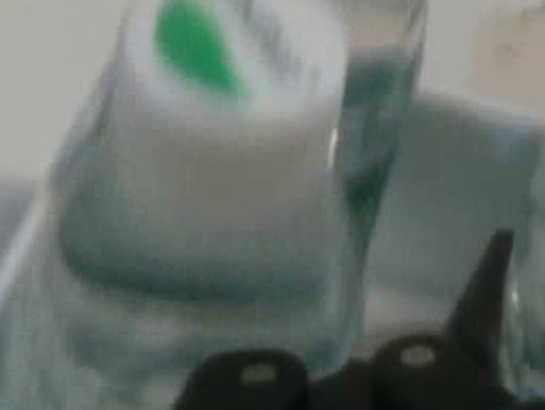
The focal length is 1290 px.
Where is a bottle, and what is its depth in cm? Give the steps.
Pixel: (194, 241)
Edges: (26, 274), (353, 252)
Span in pixels = sqrt((353 - 26)**2 + (274 - 252)**2) = 328 px
True span ~ 5.2 cm
Depth = focal length * true span / span in pixels = 1290 * 5.2 / 328 = 20.5 cm
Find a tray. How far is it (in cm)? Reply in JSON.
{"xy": [460, 183], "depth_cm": 35.6}
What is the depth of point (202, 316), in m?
0.194
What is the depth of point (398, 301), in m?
0.383
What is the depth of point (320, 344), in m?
0.207
